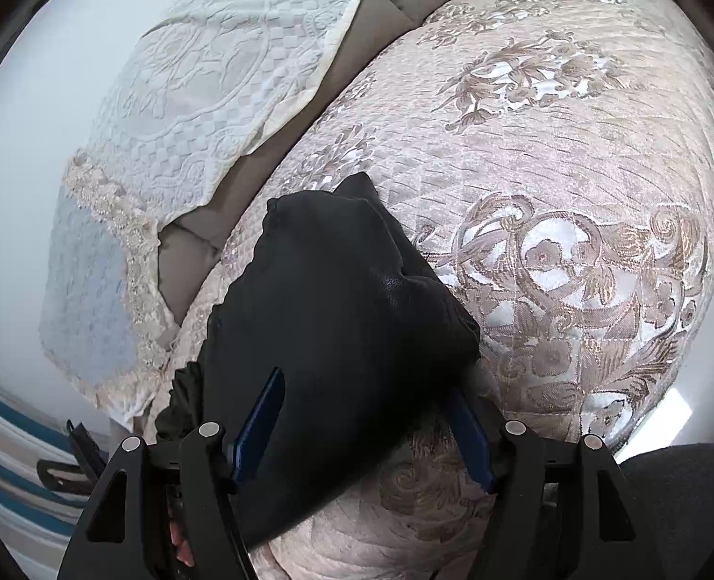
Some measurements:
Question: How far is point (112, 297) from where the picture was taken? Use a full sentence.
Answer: Along the camera's viewing axis, point (112, 297) is 52.1 centimeters out.

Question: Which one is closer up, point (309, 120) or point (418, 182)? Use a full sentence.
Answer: Between point (309, 120) and point (418, 182), the one more in the foreground is point (418, 182).

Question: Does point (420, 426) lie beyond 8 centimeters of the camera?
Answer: yes

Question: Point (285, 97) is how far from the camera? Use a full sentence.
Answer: The camera sees point (285, 97) at a depth of 44.3 centimeters.

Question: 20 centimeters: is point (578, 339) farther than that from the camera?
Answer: no

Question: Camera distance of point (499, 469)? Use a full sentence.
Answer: Judging by eye, point (499, 469) is 6.0 centimeters from the camera.

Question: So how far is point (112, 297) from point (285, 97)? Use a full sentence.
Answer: The direct distance between point (112, 297) and point (285, 97) works out to 60.3 centimeters.

